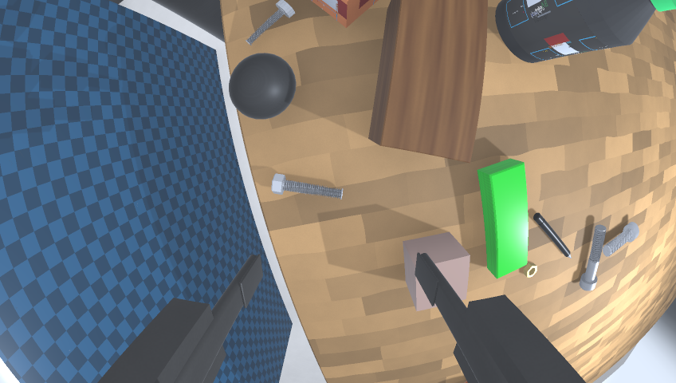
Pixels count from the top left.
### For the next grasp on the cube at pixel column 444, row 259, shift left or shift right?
Right

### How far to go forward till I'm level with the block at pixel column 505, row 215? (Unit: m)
0.042 m

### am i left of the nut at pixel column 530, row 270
Yes

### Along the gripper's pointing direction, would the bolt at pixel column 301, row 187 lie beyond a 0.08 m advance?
No

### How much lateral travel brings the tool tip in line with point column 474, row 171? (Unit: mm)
103 mm to the right

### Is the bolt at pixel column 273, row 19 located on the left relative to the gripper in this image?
Yes

